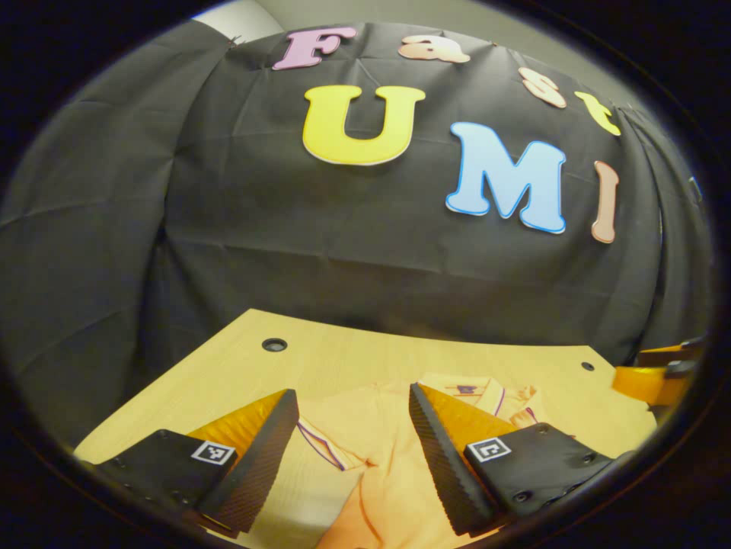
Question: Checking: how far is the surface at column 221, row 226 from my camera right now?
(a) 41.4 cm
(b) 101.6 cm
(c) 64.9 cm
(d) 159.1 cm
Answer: c

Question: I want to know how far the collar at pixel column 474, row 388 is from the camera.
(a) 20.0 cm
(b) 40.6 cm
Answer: b

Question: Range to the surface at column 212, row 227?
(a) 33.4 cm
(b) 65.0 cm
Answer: b

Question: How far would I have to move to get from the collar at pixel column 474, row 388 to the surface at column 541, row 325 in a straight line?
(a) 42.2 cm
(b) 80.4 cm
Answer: a

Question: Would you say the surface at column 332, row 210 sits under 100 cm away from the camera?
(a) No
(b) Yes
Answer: b

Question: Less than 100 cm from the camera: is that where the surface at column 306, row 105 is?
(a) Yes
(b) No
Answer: a

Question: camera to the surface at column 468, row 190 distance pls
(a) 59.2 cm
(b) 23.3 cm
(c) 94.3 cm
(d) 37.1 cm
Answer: a

